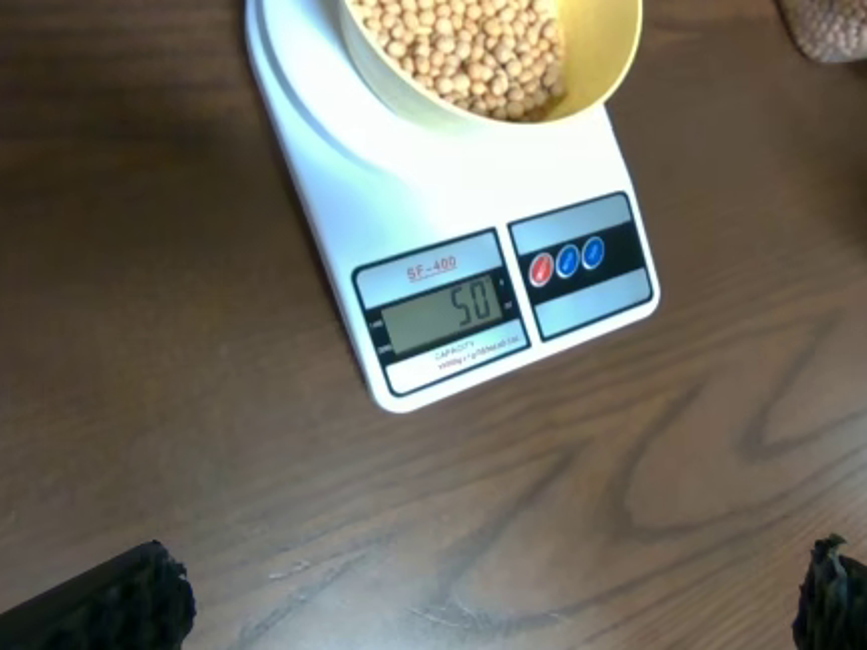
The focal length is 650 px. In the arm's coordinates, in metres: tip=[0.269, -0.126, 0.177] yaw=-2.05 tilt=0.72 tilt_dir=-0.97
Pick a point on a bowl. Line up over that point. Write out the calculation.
Bowl: at (605, 81)
Where the gripper would land: (317, 510)
Gap right in the picture ≈ 0.086 m
Gap up in the picture ≈ 0.164 m
Picture right, in the arm's axes = (cos(yaw), sin(yaw)) = (cos(-2.05), sin(-2.05)) = (-0.461, -0.887)
Picture up, in the arm's axes = (-sin(yaw), cos(yaw)) = (0.887, -0.461)
Move = gap right × picture right + gap up × picture up = 0.086 × (-0.461, -0.887) + 0.164 × (0.887, -0.461) = (0.106, -0.152) m
Target = tip + move = (0.269, -0.126) + (0.106, -0.152) = (0.375, -0.278) m
Length of the move = √(0.106² + (-0.152)²) = 0.185 m
Lined up before the move (within 0.02 m)? 0.185 ≥ 0.02, so no
